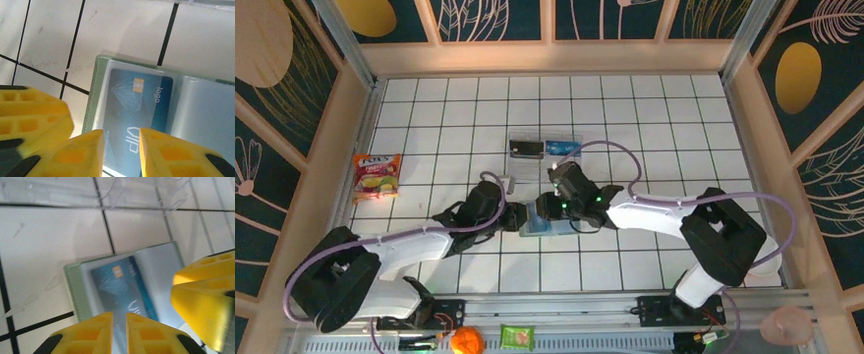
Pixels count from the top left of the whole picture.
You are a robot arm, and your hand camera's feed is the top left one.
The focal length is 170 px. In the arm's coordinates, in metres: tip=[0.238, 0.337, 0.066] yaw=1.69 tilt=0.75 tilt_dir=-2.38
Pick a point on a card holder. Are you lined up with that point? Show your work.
Card holder: pixel (208, 120)
Where the gripper would land if lowered vertically: (149, 124)
Offset right in the picture: about 0.041 m
Offset up in the picture: about 0.005 m
Picture right, in the arm's axes = (cos(yaw), sin(yaw)) = (cos(1.69), sin(1.69)) = (-0.119, 0.993)
Picture up, in the arm's axes = (-sin(yaw), cos(yaw)) = (-0.993, -0.119)
Move = offset right * picture right + offset up * picture up = 0.041 * (-0.119, 0.993) + 0.005 * (-0.993, -0.119) = (-0.010, 0.040) m
Target = tip + move = (0.238, 0.337) + (-0.010, 0.040) = (0.228, 0.377) m
Distance to move = sqrt((-0.010)^2 + 0.040^2) = 0.041 m
Lined up (within 0.02 m)? 0.041 >= 0.02, so no
